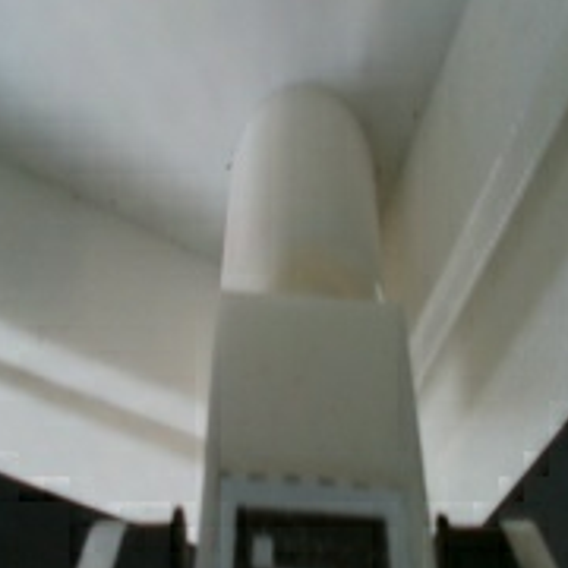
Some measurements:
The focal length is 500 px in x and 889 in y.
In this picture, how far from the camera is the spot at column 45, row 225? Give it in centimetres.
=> The spot at column 45, row 225 sits about 10.8 centimetres away.
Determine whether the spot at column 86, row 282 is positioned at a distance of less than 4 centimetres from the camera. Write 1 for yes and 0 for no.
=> 0
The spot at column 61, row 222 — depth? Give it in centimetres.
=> About 10.9 centimetres.
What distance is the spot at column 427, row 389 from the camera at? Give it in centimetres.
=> 11.3 centimetres from the camera.
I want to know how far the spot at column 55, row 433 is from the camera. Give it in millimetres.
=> I'd estimate 110 millimetres.
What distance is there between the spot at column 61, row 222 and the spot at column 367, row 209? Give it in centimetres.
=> Straight line: 6.6 centimetres.
